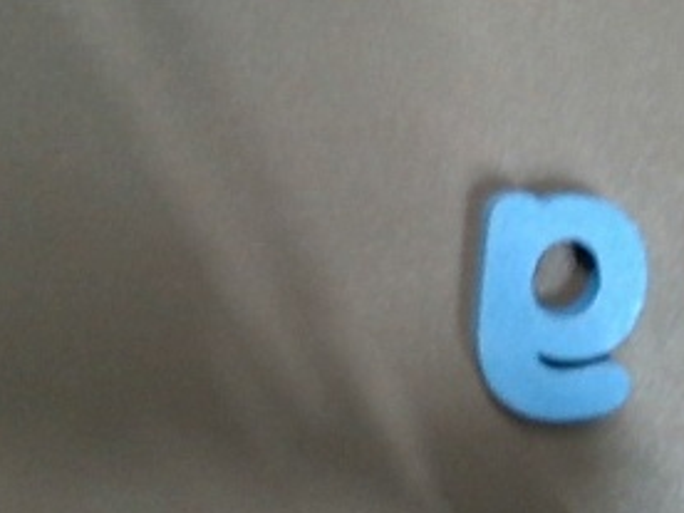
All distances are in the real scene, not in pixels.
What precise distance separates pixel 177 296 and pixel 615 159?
0.222 feet

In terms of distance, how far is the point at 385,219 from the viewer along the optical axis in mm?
142

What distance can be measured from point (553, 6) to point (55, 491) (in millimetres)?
104

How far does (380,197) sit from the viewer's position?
0.463 ft

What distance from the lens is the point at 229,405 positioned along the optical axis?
0.481 ft

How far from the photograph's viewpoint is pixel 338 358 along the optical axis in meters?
0.145

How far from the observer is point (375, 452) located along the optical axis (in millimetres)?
148

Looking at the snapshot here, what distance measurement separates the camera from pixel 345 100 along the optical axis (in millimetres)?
139

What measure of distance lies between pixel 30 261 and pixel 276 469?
4.8 cm

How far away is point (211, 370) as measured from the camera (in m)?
0.146

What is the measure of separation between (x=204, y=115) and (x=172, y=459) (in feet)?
0.173

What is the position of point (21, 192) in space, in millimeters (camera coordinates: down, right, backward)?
(-9, -46, -141)

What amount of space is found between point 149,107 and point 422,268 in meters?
0.046

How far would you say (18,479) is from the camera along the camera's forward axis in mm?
149

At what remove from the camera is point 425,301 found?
5.66 inches

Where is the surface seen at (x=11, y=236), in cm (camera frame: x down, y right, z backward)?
(-0.3, -4.8, -14.2)

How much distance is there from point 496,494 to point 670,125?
0.204 feet

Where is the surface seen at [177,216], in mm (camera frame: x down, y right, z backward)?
(-6, -24, -142)
